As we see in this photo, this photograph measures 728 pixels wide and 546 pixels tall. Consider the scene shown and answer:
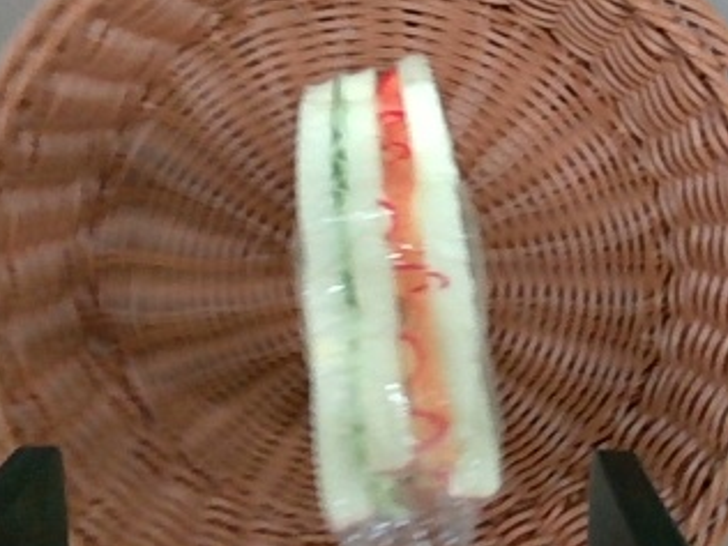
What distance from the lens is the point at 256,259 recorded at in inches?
13.42

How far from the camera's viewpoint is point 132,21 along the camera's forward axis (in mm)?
302

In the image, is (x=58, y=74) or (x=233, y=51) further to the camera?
(x=233, y=51)

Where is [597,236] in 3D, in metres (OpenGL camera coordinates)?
(0.087, 0.014, -0.328)

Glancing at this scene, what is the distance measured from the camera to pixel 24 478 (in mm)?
140

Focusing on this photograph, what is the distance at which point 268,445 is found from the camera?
0.359 m

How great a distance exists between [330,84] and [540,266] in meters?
0.102

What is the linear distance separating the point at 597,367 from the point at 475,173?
0.088 meters

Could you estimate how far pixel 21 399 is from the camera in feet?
1.087

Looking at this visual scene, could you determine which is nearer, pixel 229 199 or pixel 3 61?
pixel 3 61

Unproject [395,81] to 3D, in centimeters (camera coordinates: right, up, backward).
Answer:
(1.0, 6.4, -29.4)

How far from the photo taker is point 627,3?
0.882 ft

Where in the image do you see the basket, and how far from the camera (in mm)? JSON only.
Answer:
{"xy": [648, 236], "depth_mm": 327}

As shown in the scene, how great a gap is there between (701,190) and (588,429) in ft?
0.341

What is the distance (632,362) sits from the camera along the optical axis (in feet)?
1.115

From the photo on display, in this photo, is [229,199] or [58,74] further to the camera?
[229,199]

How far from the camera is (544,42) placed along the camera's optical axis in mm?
317

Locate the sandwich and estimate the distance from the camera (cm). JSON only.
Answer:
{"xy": [395, 307], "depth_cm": 25.6}

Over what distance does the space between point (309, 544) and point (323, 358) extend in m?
0.139
